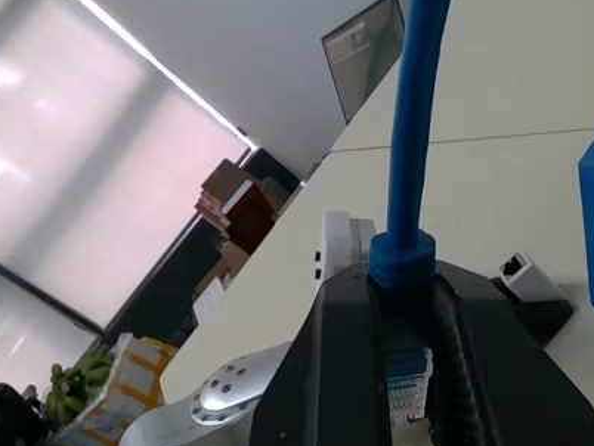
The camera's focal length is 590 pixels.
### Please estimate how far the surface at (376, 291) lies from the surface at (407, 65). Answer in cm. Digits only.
3.3

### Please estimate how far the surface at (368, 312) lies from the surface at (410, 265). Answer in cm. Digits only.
1.3

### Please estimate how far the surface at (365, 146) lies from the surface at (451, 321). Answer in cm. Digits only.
63.6

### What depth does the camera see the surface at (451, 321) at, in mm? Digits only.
73

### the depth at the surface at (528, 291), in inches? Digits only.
11.3

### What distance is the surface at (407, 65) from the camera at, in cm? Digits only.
6.8

